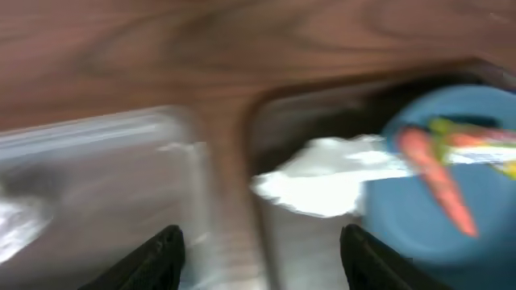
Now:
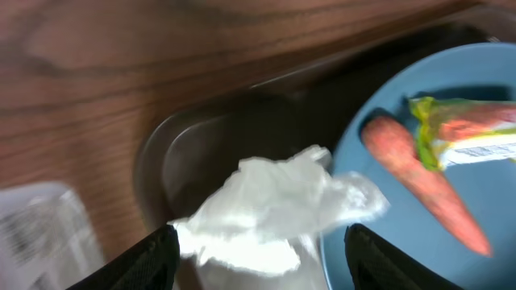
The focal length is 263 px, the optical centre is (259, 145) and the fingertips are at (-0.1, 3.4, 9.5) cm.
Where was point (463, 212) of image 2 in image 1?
[458, 200]
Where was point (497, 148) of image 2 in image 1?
[484, 155]
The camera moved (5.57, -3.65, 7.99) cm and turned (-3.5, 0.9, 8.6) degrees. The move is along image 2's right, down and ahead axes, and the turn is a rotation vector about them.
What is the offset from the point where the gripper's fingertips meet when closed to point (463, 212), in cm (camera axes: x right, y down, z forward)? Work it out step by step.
Same point in image 1: (458, 200)
Lens distortion: small
Corrected for the turn = (458, 200) rotated by (3.5, -0.9, -8.6) degrees = (455, 154)
Shift in y = 154 − 212 = -58 px
Pixels from centre = 154 − 145 = 9 px
Depth = (focal length × move down − pixels from centre × move ahead) / shift = (263 × (-3.65) − 9 × 7.99) / (-58) = (-959.95 − 71.91) / (-58) = -1031.86 / (-58) = 17.8 cm
Right of the camera ≈ 14.0 cm
Down from the camera ≈ 4.6 cm
Offset = (right, down, depth) − fingertips = (14.0, 4.6, 17.8) − (-0.1, 3.4, 9.5) = (14.1, 1.2, 8.3) cm
Between the fingers? no
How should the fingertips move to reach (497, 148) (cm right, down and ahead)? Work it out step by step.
Same point in image 1: (484, 155)
Lens distortion: small
Corrected for the turn = (484, 155) rotated by (3.5, -0.9, -8.6) degrees = (475, 106)
Shift in y = 106 − 148 = -42 px
Pixels from centre = 106 − 145 = -39 px
Depth = (focal length × move down − pixels from centre × move ahead) / shift = (263 × (-3.65) − (-39) × 7.99) / (-42) = (-959.95 − (-311.61)) / (-42) = -648.34 / (-42) = 15.4 cm
Right of the camera ≈ 14.2 cm
Down from the camera ≈ 0.2 cm
Offset = (right, down, depth) − fingertips = (14.2, 0.2, 15.4) − (-0.1, 3.4, 9.5) = (14.3, -3.2, 5.9) cm
Between the fingers? no
